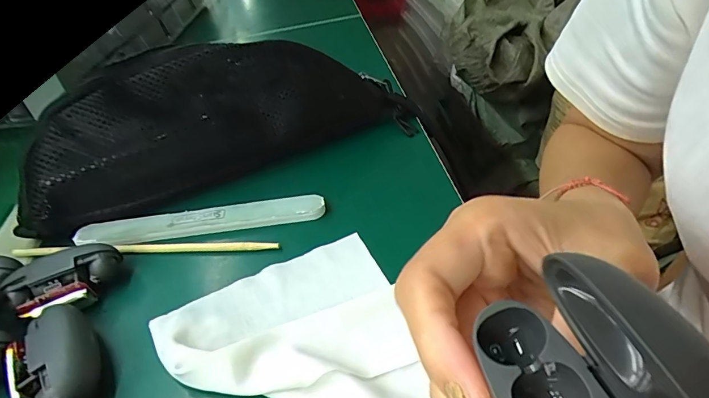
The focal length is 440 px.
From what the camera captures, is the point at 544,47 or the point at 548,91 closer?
the point at 544,47

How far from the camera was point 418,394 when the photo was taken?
0.649 ft

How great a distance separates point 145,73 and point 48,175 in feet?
0.316

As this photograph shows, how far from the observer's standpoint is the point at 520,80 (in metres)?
1.071

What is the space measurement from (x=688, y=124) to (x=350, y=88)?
0.240 meters

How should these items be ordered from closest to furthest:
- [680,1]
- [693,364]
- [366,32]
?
[693,364], [680,1], [366,32]

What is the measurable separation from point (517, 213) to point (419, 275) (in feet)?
0.150

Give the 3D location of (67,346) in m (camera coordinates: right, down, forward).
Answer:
(-0.146, 0.075, 0.222)

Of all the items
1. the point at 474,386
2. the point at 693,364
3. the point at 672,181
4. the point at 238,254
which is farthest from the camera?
the point at 238,254

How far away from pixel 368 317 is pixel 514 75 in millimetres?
989

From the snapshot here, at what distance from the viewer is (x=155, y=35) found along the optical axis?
608 millimetres

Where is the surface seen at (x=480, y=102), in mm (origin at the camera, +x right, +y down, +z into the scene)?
(369, -282, 1270)

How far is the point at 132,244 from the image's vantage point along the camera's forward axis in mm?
298

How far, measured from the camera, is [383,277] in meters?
0.252

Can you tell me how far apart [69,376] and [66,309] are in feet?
0.146

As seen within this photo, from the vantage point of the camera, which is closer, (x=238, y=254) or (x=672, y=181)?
(x=672, y=181)

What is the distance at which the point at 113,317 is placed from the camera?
0.847 feet

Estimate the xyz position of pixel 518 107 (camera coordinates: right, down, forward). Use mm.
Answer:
(439, -245, 1168)

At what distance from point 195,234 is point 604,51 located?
0.291 m

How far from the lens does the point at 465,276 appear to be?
14.1cm

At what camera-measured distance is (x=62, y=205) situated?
295 millimetres

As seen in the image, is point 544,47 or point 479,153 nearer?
point 544,47

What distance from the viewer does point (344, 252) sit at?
0.897 ft
